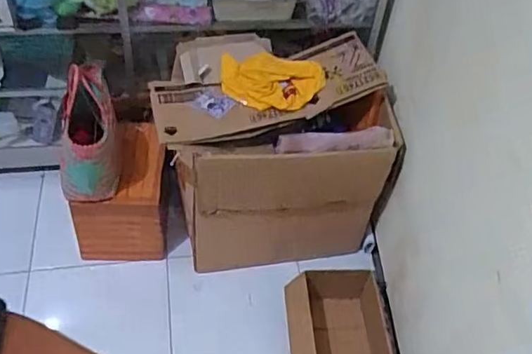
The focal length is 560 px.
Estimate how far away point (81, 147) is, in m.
1.419
